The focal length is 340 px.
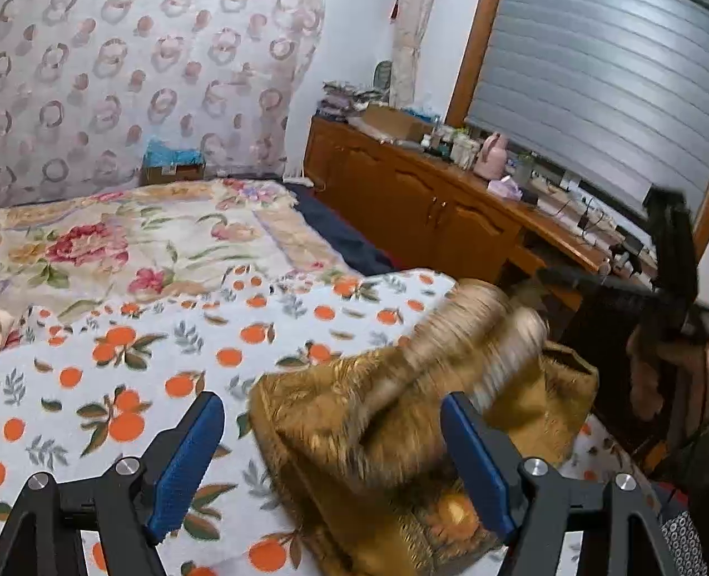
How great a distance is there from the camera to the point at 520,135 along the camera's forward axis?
1.487 metres

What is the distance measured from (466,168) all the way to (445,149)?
0.187 m

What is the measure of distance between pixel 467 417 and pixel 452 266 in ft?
4.550

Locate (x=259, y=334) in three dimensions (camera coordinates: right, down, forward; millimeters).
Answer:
(-79, 39, 281)

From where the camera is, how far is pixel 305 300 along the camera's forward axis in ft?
1.092

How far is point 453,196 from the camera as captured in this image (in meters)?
1.362

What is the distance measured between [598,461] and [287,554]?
298 mm

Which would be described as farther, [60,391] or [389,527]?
[60,391]

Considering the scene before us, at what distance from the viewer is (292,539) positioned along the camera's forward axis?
0.150m

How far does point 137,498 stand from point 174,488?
0.41 inches

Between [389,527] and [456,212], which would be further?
[456,212]

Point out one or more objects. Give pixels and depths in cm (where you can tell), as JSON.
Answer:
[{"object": "golden-brown patterned garment", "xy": [412, 438]}, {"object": "orange-print sheet", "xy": [129, 360], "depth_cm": 21.3}, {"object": "floral quilt", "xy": [118, 238], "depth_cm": 75.2}, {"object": "wooden sideboard", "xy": [451, 210], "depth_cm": 137.6}]

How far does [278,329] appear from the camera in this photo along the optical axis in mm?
293

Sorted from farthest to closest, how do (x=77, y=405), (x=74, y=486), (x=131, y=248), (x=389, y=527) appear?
1. (x=131, y=248)
2. (x=77, y=405)
3. (x=389, y=527)
4. (x=74, y=486)

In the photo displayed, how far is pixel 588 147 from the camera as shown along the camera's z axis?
122.4cm

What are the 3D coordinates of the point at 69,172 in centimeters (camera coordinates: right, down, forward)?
(-143.5, -63.2, 123.9)

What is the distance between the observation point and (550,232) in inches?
43.59

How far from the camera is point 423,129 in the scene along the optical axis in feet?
5.401
